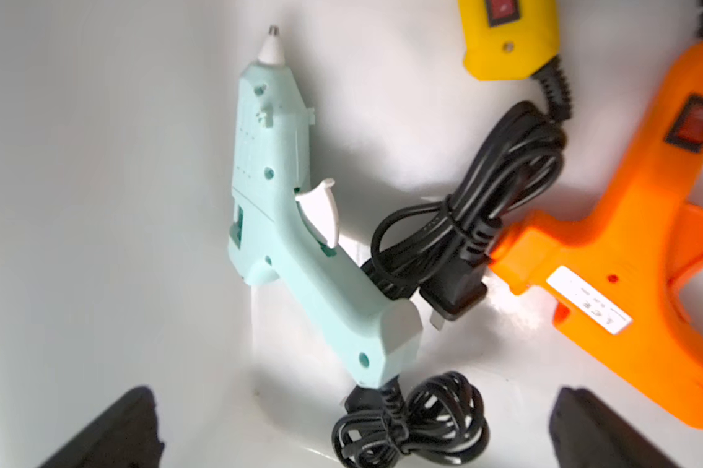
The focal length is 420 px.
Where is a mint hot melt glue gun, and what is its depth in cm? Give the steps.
Position in the image: (284, 235)
Endpoints: (237, 109), (375, 388)
Size in pixels = √((375 - 237)² + (388 - 109)²) = 311 px
True size ≈ 12.4 cm
Distance = focal length × true size / size in pixels = 420 × 12.4 / 311 = 16.7 cm
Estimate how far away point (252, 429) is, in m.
0.262
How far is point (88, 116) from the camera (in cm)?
15.4
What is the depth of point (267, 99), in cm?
17.9
